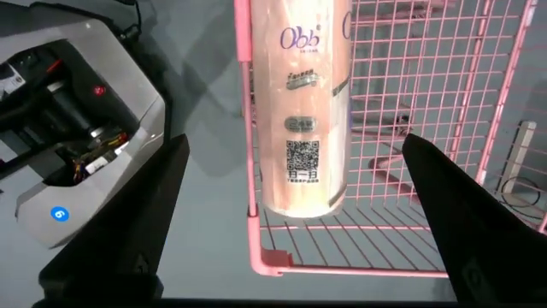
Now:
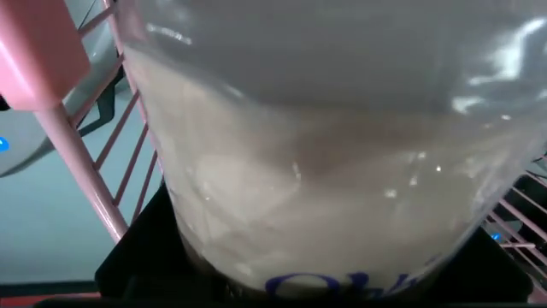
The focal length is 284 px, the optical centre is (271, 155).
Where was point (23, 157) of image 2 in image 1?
[80, 225]
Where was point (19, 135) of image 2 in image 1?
[82, 205]
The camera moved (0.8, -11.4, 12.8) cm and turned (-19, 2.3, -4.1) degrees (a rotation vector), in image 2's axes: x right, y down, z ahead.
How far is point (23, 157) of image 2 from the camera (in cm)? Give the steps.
Same point in image 1: (80, 225)
Lens distortion: small
Without the rotation = (80, 225) rotated by (19, -2.3, 4.1) degrees = (65, 116)
Disparity in x = 65 - 23 = 42 px
Pixels from centre = 65 - 271 = -206 px
Depth = (focal length * move right - pixels from centre * move ahead) / disparity = (284 * 0.8 - (-206) * 12.8) / 42 = (227.2 - (-2636.8)) / 42 = 2864 / 42 = 68.2 cm
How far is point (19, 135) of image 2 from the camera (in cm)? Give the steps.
Same point in image 1: (82, 205)
Lens distortion: small
Without the rotation = (82, 205) rotated by (19, -2.3, 4.1) degrees = (64, 95)
Disparity in x = 64 - 19 = 45 px
Pixels from centre = 64 - 271 = -207 px
Depth = (focal length * move right - pixels from centre * move ahead) / disparity = (284 * 0.8 - (-207) * 12.8) / 45 = (227.2 - (-2649.6)) / 45 = 2876.8 / 45 = 63.9 cm
